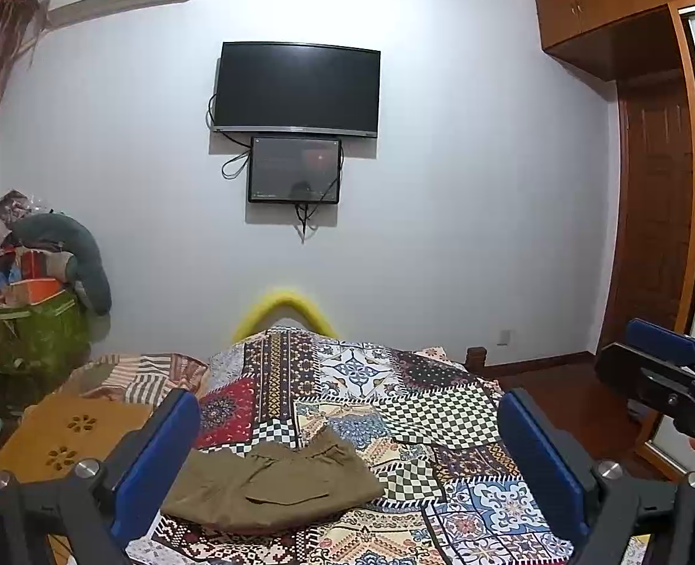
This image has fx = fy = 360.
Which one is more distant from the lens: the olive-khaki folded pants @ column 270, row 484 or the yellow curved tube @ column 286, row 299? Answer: The yellow curved tube lies farther out.
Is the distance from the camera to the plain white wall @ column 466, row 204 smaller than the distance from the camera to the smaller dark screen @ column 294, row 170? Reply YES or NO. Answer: NO
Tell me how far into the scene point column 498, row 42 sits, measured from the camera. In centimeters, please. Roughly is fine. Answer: I'd say 159 centimeters.
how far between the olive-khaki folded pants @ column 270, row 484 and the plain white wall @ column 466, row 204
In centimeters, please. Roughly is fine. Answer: 164 centimeters
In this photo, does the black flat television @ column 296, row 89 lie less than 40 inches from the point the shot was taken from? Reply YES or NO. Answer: NO
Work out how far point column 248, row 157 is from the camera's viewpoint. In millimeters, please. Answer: I'd say 1505 millimeters.
